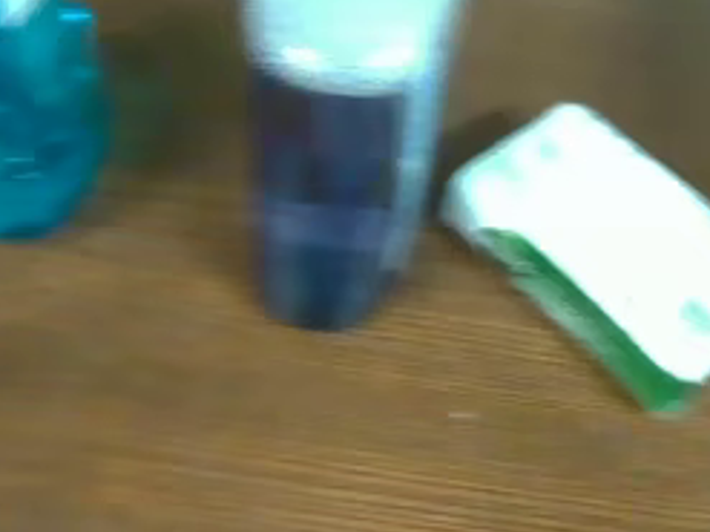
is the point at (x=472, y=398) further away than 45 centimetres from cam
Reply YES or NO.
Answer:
NO
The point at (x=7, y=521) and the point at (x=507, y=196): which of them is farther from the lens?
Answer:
the point at (x=507, y=196)
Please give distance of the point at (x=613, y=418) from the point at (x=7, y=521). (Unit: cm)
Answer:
15 centimetres
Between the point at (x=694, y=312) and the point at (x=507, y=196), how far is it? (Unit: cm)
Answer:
6 centimetres
